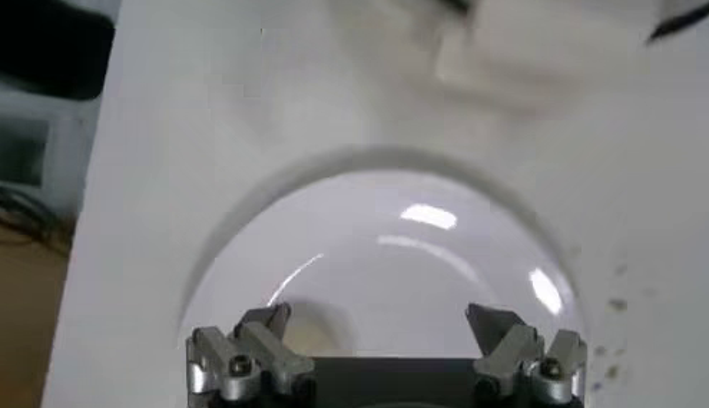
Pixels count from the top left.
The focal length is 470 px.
- The bun near (310, 325) is less than 900mm from camera, true?
= yes
- Check which of the point at (609, 211) and the point at (65, 10) is farther from the camera.
= point at (65, 10)
- ok so the point at (334, 361) and the point at (343, 125), which one is further away from the camera in this shot
= point at (343, 125)
- Estimate, in the real 3D scene, the distance from the bun near (310, 325) to the point at (609, 211). Measure in mm. Leave out the unit.
= 272
- Is the separation between the point at (659, 278) and the camera under 670mm?
= yes
- Guess how far the point at (560, 239) is from the lens. Measure in mm. Leave out the unit.
= 395
- Find the depth of the point at (222, 209). Measure in mm. Leave out the unit.
= 373
